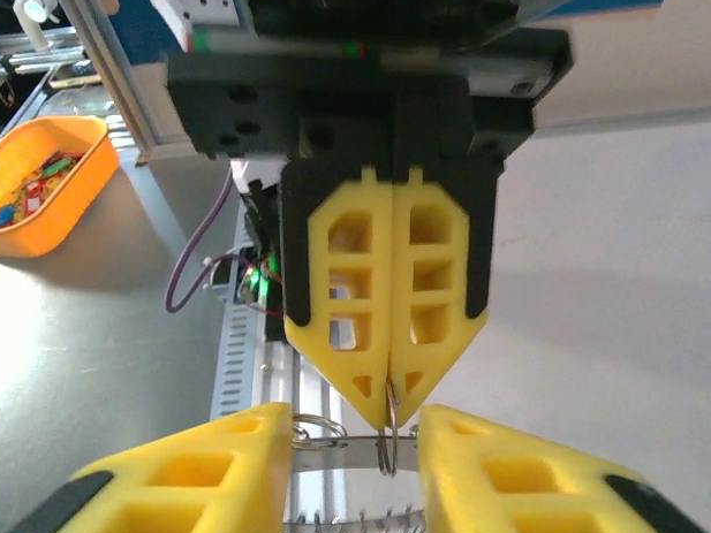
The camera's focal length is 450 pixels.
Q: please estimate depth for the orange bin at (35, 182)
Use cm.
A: 67.1
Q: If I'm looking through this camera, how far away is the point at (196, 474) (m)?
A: 0.073
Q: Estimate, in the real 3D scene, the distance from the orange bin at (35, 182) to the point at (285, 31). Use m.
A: 0.741
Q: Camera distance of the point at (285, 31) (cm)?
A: 10.1
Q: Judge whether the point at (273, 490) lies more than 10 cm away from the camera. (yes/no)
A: no
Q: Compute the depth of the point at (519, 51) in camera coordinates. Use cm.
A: 11.3
